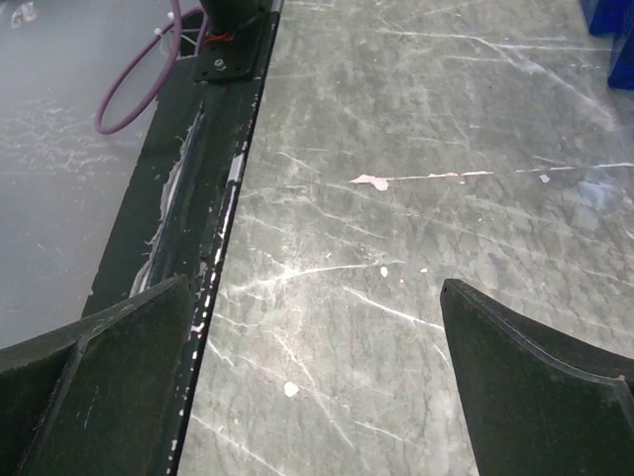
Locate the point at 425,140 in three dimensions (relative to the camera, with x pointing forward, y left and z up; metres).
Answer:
(0.369, -0.094, 0.084)

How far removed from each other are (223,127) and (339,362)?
26.8cm

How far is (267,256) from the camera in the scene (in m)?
0.353

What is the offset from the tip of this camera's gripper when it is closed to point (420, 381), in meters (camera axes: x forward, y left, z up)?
(0.127, -0.068, -0.075)

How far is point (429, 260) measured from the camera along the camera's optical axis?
315 millimetres

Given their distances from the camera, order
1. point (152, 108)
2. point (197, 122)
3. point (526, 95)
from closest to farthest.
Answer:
point (526, 95), point (197, 122), point (152, 108)

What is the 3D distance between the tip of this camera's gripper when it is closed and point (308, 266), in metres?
0.189

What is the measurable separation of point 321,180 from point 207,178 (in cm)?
11.3

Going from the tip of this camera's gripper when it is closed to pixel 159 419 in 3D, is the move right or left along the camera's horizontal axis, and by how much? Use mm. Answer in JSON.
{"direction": "left", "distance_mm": 45}

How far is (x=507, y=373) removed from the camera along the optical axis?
0.092 m

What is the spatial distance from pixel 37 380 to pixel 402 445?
23.6 centimetres

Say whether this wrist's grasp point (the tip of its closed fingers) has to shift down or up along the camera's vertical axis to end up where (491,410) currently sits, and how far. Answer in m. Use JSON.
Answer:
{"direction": "down", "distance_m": 0.023}

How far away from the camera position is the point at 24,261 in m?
0.420

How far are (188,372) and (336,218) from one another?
163 millimetres

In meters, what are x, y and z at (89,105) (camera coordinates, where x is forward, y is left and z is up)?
(0.518, 0.272, 0.158)

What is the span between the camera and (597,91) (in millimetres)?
347

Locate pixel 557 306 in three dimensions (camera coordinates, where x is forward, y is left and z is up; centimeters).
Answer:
(27.6, -15.8, -4.5)

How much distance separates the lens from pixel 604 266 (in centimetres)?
28.0

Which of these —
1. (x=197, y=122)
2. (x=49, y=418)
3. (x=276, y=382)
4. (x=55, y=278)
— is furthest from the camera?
(x=197, y=122)

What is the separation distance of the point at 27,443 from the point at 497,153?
34.9 cm

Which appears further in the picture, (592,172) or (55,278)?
(55,278)

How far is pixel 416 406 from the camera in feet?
0.886

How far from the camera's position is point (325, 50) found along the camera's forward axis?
460 millimetres

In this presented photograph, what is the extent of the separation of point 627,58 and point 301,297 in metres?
0.304

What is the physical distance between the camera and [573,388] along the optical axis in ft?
0.218

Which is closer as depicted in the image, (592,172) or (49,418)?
(49,418)

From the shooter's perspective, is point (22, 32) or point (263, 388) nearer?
point (263, 388)
